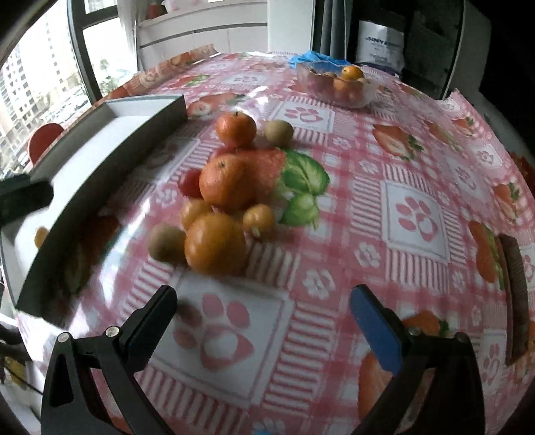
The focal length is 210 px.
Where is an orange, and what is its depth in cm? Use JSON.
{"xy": [216, 250], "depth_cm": 10.0}
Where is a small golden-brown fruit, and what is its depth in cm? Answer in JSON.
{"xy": [166, 239], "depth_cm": 11.1}
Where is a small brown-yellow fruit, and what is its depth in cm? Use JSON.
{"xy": [277, 132], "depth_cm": 17.1}
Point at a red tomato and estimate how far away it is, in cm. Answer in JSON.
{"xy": [188, 184], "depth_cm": 14.3}
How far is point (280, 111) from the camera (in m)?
0.230
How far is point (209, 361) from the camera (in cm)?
9.4
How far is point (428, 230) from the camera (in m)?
0.135
